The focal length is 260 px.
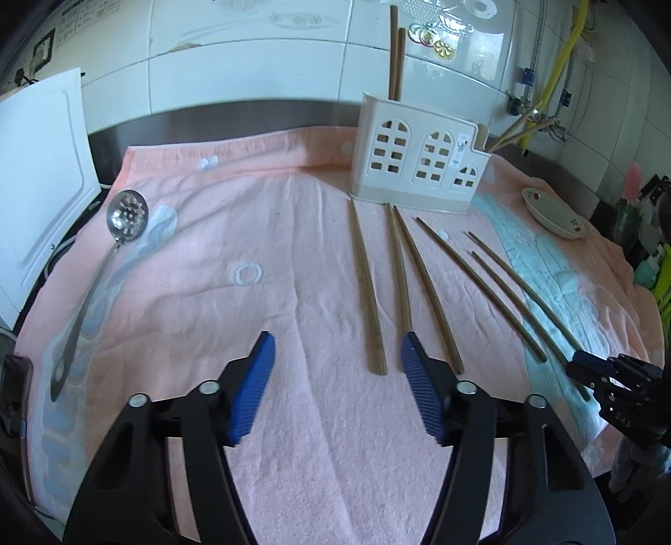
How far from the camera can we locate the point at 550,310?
0.233 m

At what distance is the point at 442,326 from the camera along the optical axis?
0.206 m

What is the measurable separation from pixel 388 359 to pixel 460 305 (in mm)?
98

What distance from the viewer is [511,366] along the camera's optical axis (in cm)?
18.3

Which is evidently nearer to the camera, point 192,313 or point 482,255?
point 192,313

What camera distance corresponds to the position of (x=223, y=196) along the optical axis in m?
0.307

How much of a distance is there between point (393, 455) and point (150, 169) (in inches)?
19.28

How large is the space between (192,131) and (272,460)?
44.3 cm

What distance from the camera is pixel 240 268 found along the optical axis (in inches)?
8.87

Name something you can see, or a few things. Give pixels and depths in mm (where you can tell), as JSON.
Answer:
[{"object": "white utensil holder", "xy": [420, 164], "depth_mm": 304}, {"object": "pink towel", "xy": [210, 294], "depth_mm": 200}, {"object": "slotted metal ladle", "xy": [105, 260]}, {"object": "white appliance", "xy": [38, 176]}]

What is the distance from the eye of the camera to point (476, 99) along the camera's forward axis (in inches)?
14.96

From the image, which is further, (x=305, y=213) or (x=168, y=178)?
(x=168, y=178)

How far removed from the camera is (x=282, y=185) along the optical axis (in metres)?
0.346

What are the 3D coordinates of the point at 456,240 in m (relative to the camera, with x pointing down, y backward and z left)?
(-0.039, -0.308, -0.153)

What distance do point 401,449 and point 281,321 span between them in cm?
12.8

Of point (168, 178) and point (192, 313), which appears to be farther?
point (168, 178)

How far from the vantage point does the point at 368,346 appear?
0.615 ft

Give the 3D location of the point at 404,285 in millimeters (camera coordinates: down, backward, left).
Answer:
(14, -235, -62)
